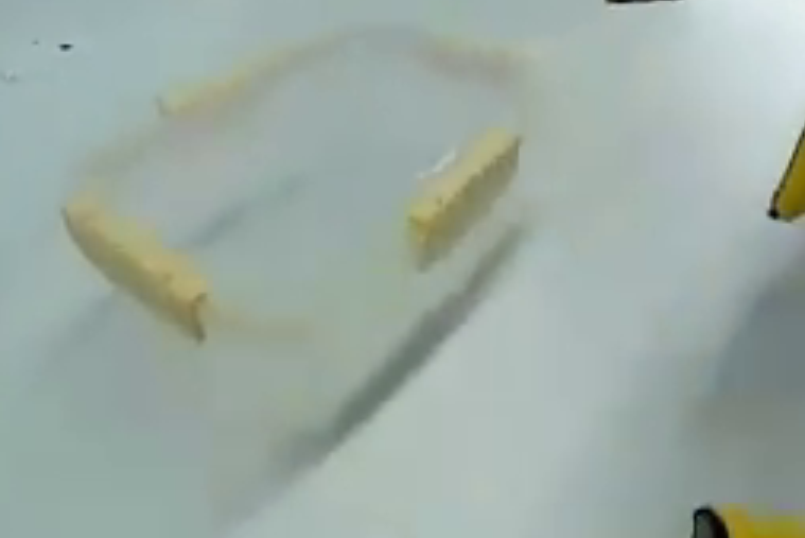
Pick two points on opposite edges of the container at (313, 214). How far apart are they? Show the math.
True span ≈ 13.8 cm
Opposite edges: (184, 92), (438, 346)
Apparent span = √((438 − 184)² + (346 − 92)²) = 359 px
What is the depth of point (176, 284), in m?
0.17
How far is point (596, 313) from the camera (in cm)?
25.3
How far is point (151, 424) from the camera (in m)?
0.22
